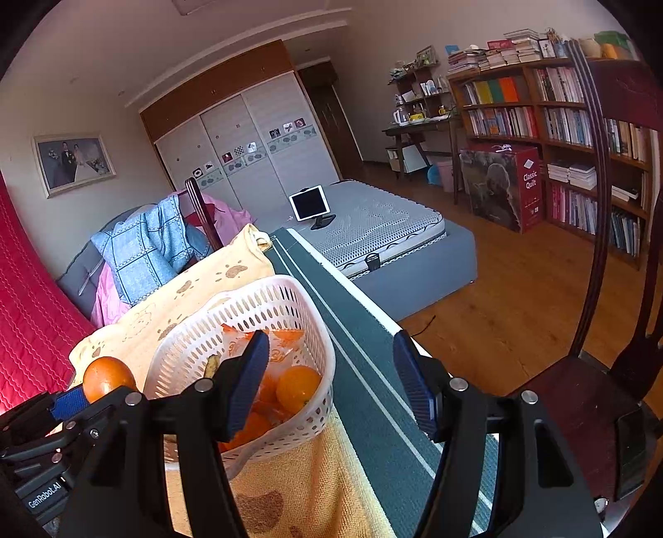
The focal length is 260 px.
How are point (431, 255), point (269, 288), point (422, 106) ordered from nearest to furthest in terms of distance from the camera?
point (269, 288), point (431, 255), point (422, 106)

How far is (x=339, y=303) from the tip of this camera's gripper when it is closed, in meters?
0.17

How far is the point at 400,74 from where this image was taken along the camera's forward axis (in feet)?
7.04

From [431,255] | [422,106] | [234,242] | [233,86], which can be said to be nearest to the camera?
[234,242]

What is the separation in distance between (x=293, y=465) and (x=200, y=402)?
13.1 cm

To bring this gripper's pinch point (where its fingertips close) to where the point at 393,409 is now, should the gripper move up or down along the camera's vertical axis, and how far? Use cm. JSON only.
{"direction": "down", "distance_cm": 6.7}

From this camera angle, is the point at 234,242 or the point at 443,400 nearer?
the point at 443,400

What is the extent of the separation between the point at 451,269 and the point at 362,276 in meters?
0.45

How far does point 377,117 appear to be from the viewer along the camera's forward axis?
11.383 feet

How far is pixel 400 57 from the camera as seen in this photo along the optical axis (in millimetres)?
2095

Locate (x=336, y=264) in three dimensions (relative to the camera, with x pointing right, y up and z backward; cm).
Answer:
(3.3, 2.9, -106.6)

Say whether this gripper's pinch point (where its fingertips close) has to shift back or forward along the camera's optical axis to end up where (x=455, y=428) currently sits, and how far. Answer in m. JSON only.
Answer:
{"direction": "back", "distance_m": 0.075}

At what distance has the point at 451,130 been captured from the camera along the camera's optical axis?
1.72m

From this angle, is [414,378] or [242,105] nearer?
[414,378]

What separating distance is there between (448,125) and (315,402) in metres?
2.33

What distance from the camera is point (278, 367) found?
183 millimetres

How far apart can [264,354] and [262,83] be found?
4.01m

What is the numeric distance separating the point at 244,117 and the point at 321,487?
3.98 m

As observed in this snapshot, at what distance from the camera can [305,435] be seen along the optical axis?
134mm

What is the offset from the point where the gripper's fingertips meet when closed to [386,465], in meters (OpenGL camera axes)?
(0.038, -0.093, -0.001)

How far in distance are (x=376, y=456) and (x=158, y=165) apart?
13.699 feet

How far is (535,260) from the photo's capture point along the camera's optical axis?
3.556 feet

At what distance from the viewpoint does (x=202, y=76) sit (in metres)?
2.59

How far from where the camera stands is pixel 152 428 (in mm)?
55

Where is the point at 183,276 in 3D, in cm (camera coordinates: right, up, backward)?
(-34.2, -1.1, -53.4)

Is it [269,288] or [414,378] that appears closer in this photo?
[414,378]

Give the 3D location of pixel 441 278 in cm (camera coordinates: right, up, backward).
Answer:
(54.2, -3.4, -114.4)
